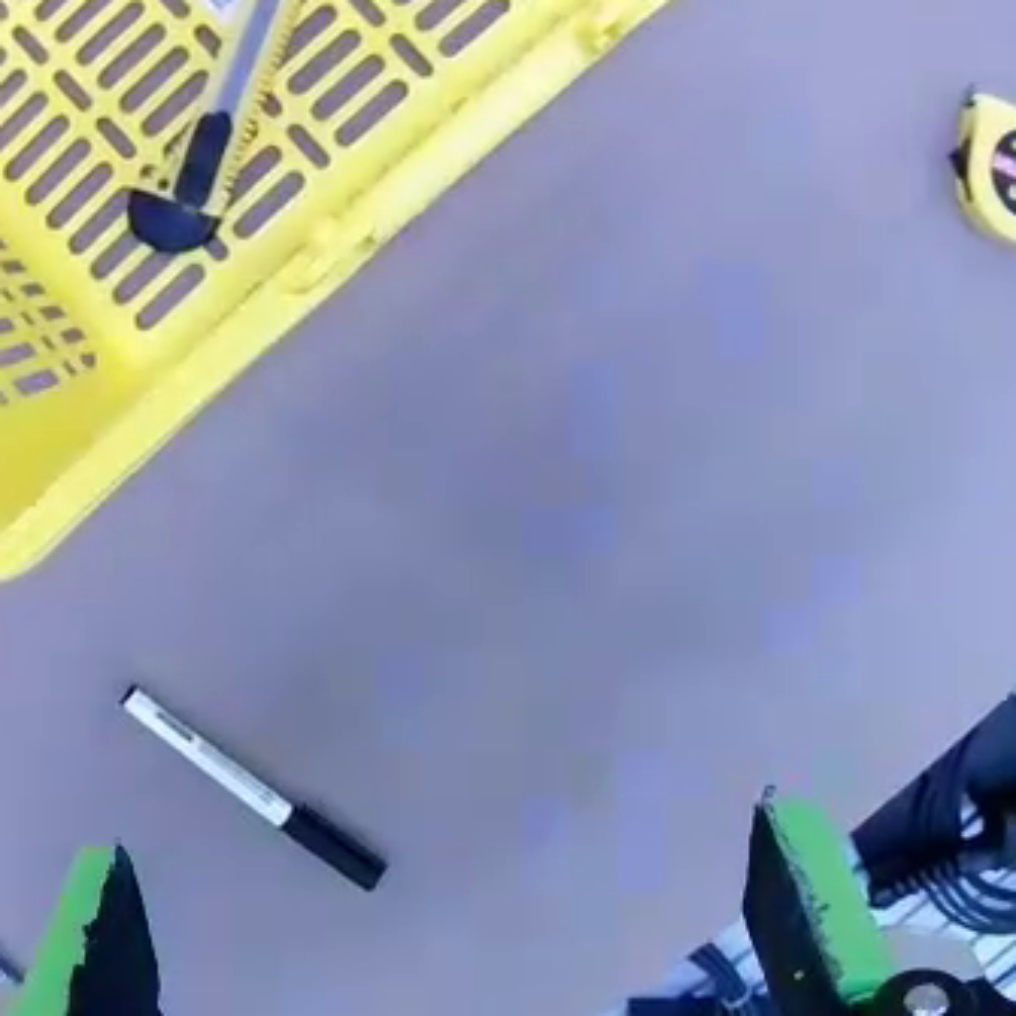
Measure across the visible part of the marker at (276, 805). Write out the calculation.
Physical size ≈ 13.4 cm
Edges: (128, 696), (377, 879)
Size in the image = √((377 − 128)² + (879 − 696)²) = 309 px
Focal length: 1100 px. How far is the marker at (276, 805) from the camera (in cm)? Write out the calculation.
Depth = focal length × physical size / size in the image = 1100 × 13.4 / 309 = 47.7 cm
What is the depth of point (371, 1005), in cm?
48.8
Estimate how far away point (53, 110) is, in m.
0.407
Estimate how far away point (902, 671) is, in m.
0.448
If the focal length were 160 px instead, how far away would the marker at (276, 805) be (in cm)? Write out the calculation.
Depth = focal length × physical size / size in the image = 160 × 13.4 / 309 = 6.9 cm
